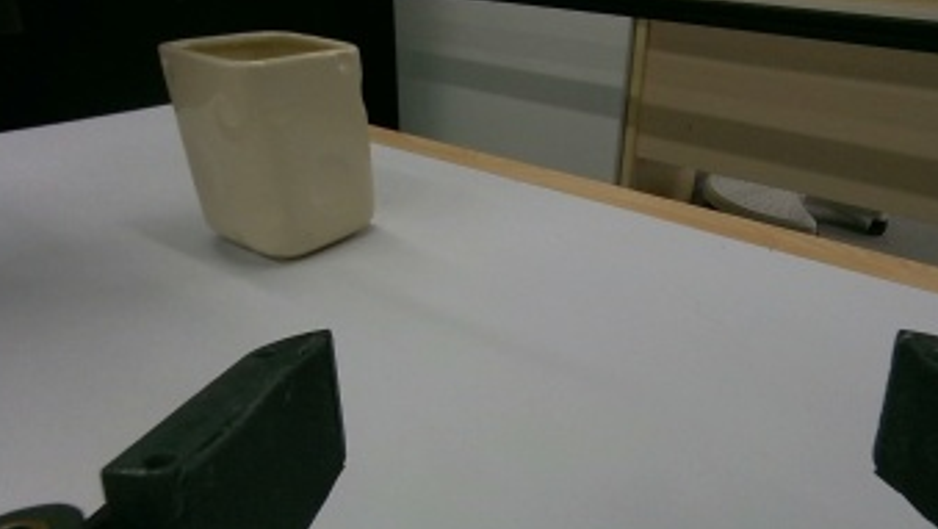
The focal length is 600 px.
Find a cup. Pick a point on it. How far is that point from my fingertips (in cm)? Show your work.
Where the fingertips would meet: pixel (602, 353), depth: about 11.2 cm
Cup: pixel (264, 87), depth: about 28.7 cm
Forward = object depth - fingertip depth = 28.7 - 11.2 = 17.5 cm
Right of the fingertips: about -14.8 cm
Down from the fingertips: about -11.7 cm
Distance = sqrt(forward^2 + right^2 + down^2) = sqrt(17.5^2 + (-14.8)^2 + (-11.7)^2) = 25.7 cm
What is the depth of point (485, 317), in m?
0.304
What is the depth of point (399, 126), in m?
1.890
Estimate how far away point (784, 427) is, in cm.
24.4
